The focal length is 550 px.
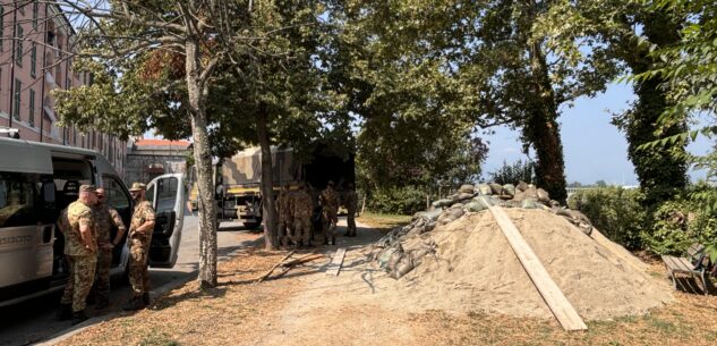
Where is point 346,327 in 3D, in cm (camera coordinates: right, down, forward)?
(-14, 176, 625)

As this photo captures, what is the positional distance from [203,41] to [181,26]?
31.3 inches

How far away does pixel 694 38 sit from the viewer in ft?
11.6

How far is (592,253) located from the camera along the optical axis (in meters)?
8.35

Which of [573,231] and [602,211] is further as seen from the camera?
[602,211]

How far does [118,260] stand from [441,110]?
849 cm

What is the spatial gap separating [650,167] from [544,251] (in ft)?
17.7

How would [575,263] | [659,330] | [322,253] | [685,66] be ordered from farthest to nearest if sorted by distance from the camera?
[322,253] → [575,263] → [659,330] → [685,66]

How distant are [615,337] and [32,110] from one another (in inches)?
1186

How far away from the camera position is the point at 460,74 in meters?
13.9

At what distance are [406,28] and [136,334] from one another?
10623mm

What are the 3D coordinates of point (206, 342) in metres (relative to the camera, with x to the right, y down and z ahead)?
(-1.63, 1.81, 5.89)

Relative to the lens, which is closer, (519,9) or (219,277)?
(219,277)

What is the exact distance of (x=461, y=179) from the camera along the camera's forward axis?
29.4 m

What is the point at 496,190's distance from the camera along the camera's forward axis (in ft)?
38.9

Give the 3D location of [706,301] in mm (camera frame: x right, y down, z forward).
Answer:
(5015, 1846, 7914)

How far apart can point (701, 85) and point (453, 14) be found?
1116cm

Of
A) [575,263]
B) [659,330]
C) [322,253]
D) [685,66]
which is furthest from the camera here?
[322,253]

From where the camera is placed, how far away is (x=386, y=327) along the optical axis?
629 cm

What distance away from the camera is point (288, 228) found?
14.2 metres

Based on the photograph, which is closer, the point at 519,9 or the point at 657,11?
the point at 657,11

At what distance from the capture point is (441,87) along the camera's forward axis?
13.7m

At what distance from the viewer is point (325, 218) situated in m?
15.1
